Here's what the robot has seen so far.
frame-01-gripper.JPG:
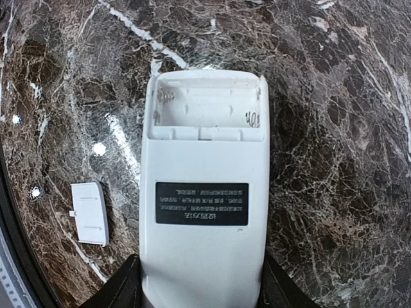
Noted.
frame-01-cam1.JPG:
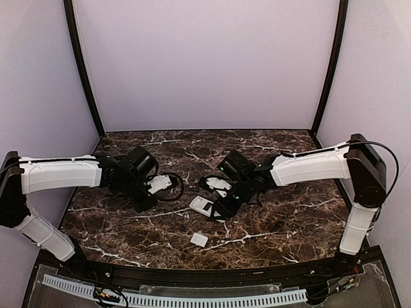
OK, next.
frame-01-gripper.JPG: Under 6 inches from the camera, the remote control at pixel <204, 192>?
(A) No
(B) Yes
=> (B)
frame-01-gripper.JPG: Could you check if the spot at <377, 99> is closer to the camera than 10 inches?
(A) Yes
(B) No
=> (A)
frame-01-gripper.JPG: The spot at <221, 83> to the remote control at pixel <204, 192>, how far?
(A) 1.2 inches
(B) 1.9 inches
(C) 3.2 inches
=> (B)
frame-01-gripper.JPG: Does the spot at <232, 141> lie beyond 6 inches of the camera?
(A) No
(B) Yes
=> (A)
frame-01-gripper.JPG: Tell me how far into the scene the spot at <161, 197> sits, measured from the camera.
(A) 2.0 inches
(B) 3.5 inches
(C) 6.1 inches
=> (B)
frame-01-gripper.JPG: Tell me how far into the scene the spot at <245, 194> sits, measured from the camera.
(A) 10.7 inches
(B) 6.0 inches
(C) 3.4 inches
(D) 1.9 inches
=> (C)
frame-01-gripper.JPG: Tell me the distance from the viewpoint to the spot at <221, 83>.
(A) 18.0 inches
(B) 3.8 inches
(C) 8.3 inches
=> (B)
